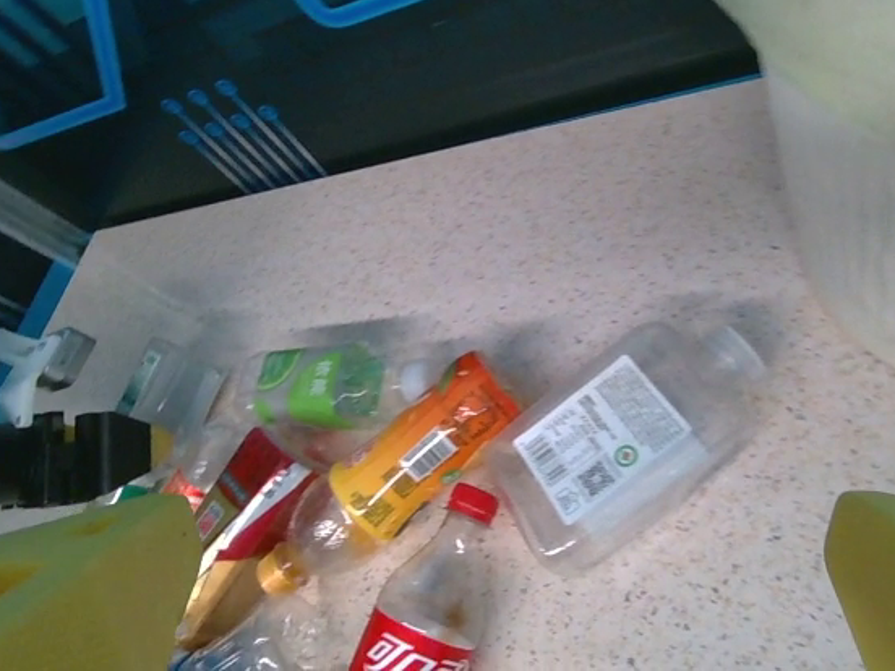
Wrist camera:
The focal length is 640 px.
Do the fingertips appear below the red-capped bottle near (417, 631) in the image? no
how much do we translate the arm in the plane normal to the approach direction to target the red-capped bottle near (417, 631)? 4.6 centimetres left, 23.7 centimetres down
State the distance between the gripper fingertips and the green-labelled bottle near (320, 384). 38.0 centimetres
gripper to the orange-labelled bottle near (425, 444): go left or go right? left
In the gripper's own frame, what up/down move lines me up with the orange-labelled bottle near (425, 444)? 18.5 centimetres down
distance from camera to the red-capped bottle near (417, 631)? 33.2 centimetres
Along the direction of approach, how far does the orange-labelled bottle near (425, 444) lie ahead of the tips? 23.7 centimetres
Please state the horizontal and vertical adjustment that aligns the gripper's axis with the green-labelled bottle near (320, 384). 13.0 centimetres left, 18.7 centimetres down
